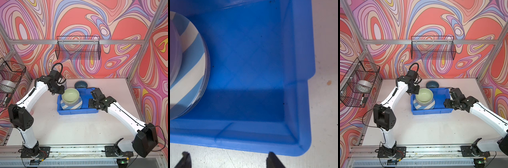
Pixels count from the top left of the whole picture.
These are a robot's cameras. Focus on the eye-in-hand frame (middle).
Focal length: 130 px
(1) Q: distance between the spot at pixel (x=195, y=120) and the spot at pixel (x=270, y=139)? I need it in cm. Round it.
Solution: Just about 17 centimeters.
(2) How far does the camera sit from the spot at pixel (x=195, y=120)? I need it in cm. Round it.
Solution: 26 centimeters or so.
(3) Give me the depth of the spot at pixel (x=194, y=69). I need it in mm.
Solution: About 227 millimeters.
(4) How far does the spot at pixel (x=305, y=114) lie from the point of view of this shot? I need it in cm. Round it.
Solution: Around 15 centimeters.
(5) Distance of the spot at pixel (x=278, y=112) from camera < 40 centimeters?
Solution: yep
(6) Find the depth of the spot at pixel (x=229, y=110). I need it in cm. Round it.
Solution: Its depth is about 26 centimeters.
